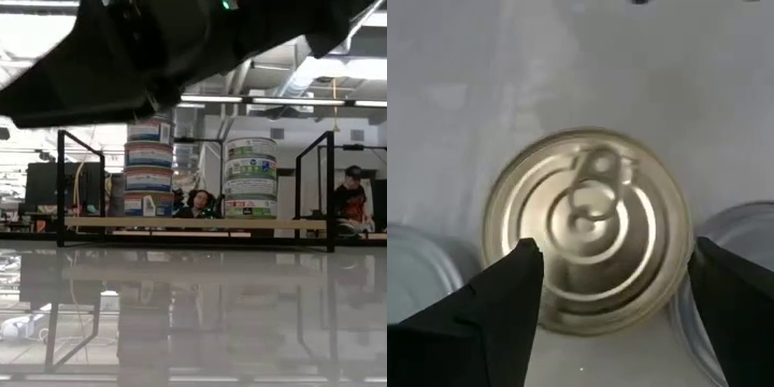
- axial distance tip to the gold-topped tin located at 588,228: 40 mm
